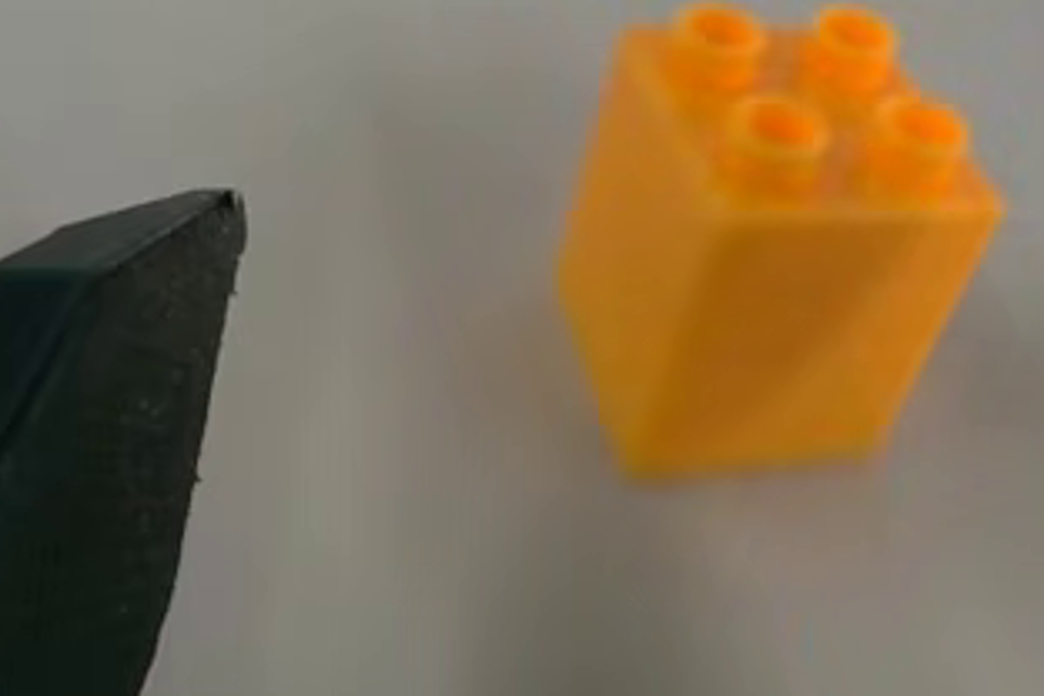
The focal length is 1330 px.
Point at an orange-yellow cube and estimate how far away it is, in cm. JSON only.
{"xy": [771, 232], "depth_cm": 14.1}
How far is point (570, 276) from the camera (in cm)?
17.3
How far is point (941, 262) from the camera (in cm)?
14.8
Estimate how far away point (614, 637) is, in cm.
13.5
